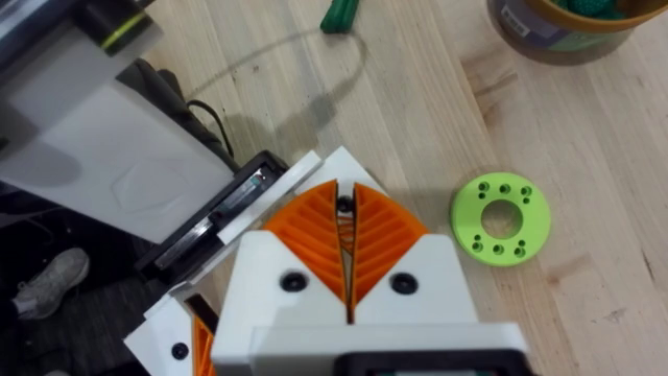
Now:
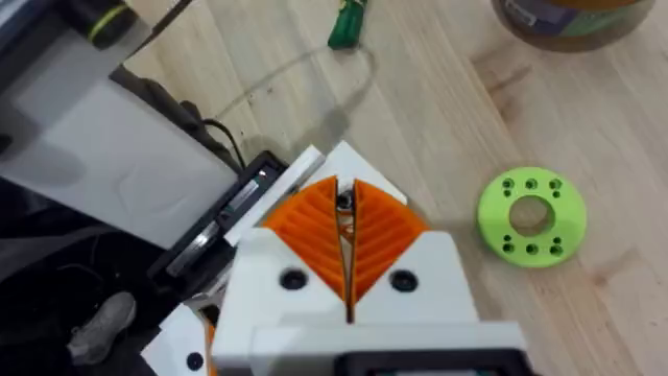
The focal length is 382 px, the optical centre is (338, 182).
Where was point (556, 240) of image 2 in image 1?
[521, 243]
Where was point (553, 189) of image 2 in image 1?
[524, 195]
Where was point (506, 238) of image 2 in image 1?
[476, 238]
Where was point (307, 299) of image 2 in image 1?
moved
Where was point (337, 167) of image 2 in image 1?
[334, 170]
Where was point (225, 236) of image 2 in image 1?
[219, 234]
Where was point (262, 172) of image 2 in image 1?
[259, 173]
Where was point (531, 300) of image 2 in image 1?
[491, 294]
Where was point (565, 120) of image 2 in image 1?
[541, 130]
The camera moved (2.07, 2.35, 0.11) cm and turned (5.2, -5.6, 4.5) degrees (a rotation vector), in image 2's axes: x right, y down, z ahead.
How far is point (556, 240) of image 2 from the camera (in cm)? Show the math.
In image 1: (521, 243)
Lens distortion: small
Corrected for the turn = (521, 243) rotated by (-5.2, 5.6, -4.5) degrees = (579, 266)
Disparity in y = 266 - 240 = 26 px
Pixels from centre = 266 - 182 = 84 px
Depth = (focal length · move down - pixels from centre · move ahead) / disparity = (382 · 2.35 - 84 · 0.11) / 26 = (897.7 - 9.24) / 26 = 888.46 / 26 = 34.2 cm
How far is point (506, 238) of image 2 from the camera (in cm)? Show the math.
In image 1: (476, 238)
Lens distortion: small
Corrected for the turn = (476, 238) rotated by (-5.2, 5.6, -4.5) degrees = (528, 264)
Disparity in y = 264 - 238 = 26 px
Pixels from centre = 264 - 182 = 82 px
Depth = (focal length · move down - pixels from centre · move ahead) / disparity = (382 · 2.35 - 82 · 0.11) / 26 = (897.7 - 9.02) / 26 = 888.68 / 26 = 34.2 cm
